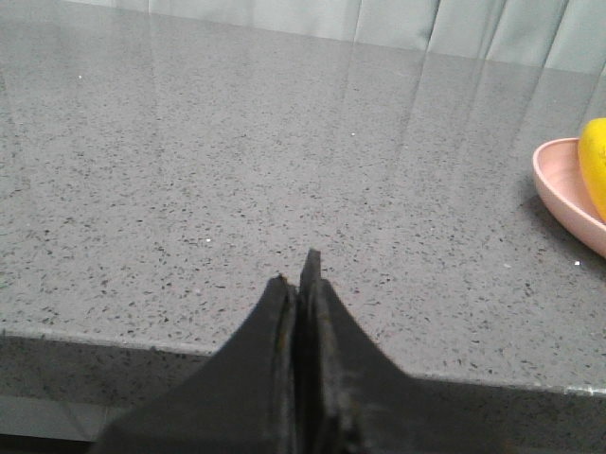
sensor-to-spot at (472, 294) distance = 225mm
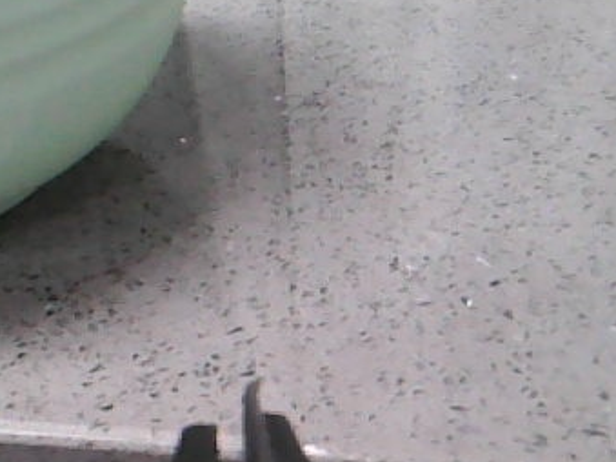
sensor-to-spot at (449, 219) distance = 238mm
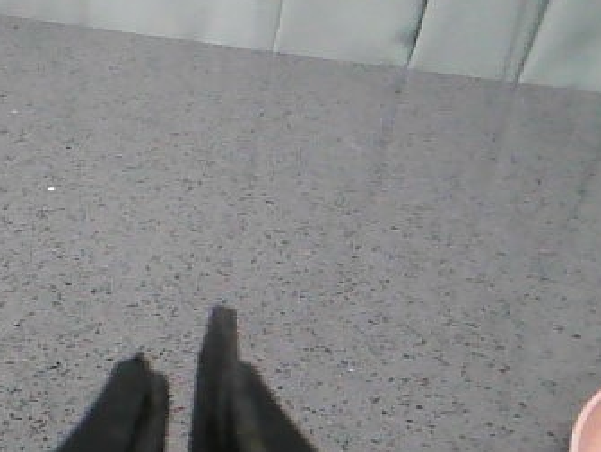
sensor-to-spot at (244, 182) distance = 540mm
